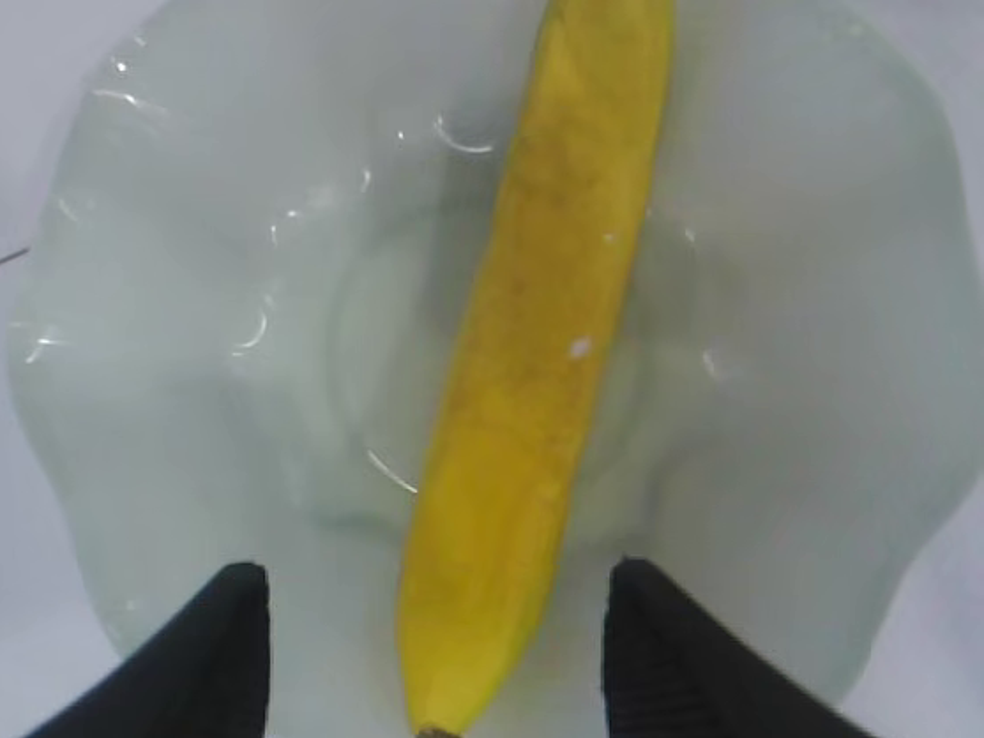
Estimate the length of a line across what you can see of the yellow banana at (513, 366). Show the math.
Real span ≈ 3.4 cm
Edge pixels: (455, 351), (599, 388)
Span in the image = √((599 − 455)² + (388 − 351)²) = 149 px
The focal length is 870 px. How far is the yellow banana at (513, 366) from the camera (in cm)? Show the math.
Distance = focal length × real span ÷ span in the image = 870 × 3.4 ÷ 149 = 19.9 cm
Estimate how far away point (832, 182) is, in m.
0.23
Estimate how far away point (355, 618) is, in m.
0.23
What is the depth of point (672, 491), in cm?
22.7
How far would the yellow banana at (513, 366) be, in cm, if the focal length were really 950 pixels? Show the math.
Distance = focal length × real span ÷ span in the image = 950 × 3.4 ÷ 149 = 21.7 cm
